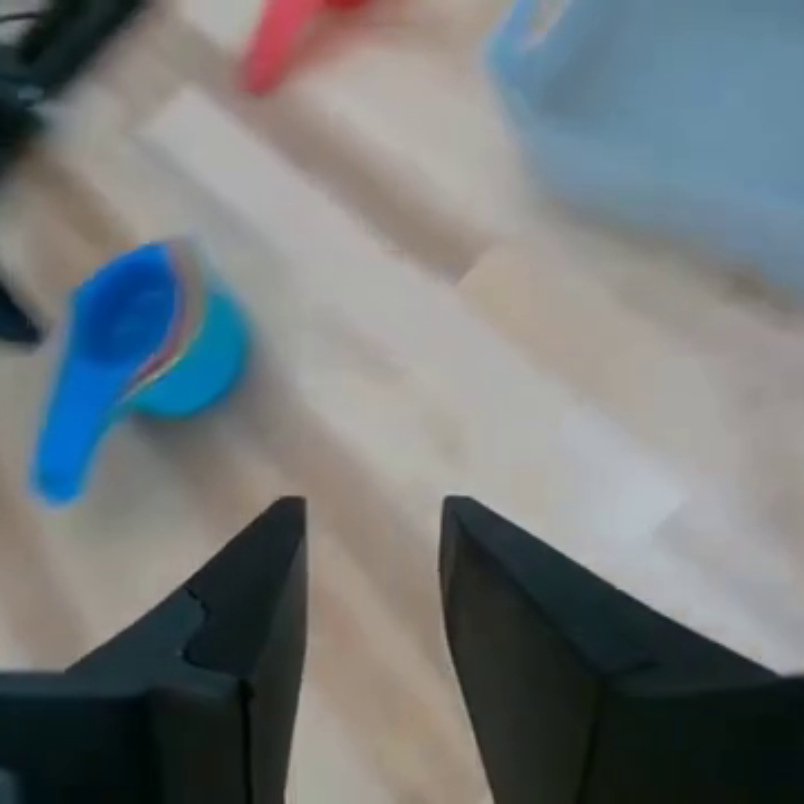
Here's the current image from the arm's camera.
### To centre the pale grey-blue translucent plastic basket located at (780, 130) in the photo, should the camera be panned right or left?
right

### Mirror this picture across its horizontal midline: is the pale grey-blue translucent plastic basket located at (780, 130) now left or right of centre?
right

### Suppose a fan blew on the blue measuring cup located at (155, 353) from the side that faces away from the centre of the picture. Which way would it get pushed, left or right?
right

